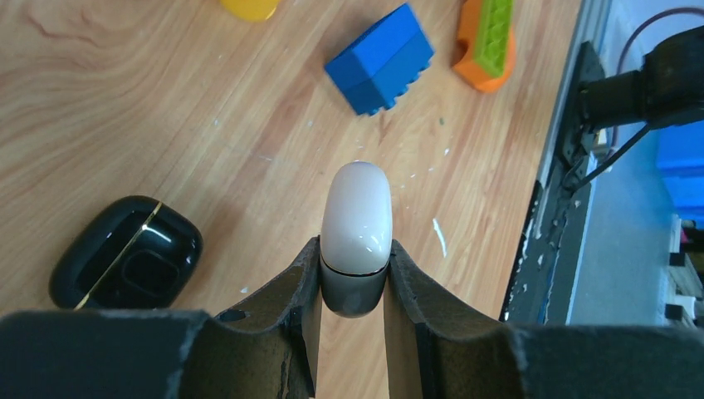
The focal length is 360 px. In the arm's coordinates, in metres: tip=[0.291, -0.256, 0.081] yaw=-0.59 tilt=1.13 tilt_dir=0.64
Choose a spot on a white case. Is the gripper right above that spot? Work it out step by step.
White case: pixel (357, 218)
Where the gripper would land: (284, 245)
Gap right in the picture ~ -0.023 m, ignoring height (the point only appears right of the landing spot because of the viewpoint)
Gap up in the picture ~ 0.007 m
Picture right, in the arm's axes = (cos(yaw), sin(yaw)) = (cos(-0.59), sin(-0.59)) = (0.831, -0.556)
Picture up, in the arm's axes = (-sin(yaw), cos(yaw)) = (0.556, 0.831)
Move = gap right * picture right + gap up * picture up = -0.023 * (0.831, -0.556) + 0.007 * (0.556, 0.831) = (-0.015, 0.019) m
New position = tip + move = (0.291, -0.256) + (-0.015, 0.019) = (0.276, -0.237) m
Length of the move = sqrt((-0.015)**2 + 0.019**2) = 0.024 m
Lined up (within 0.02 m)? 0.024 >= 0.02, so no
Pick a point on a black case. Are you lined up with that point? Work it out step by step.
Black case: pixel (126, 252)
Where the gripper would land: (284, 245)
Gap right in the picture ~ -0.079 m
Gap up in the picture ~ -0.005 m
Picture right, in the arm's axes = (cos(yaw), sin(yaw)) = (cos(-0.59), sin(-0.59)) = (0.831, -0.556)
Picture up, in the arm's axes = (-sin(yaw), cos(yaw)) = (0.556, 0.831)
Move = gap right * picture right + gap up * picture up = -0.079 * (0.831, -0.556) + (-0.005) * (0.556, 0.831) = (-0.068, 0.040) m
New position = tip + move = (0.291, -0.256) + (-0.068, 0.040) = (0.223, -0.216) m
Length of the move = sqrt((-0.068)**2 + 0.040**2) = 0.079 m
Lined up (within 0.02 m)? 0.079 >= 0.02, so no
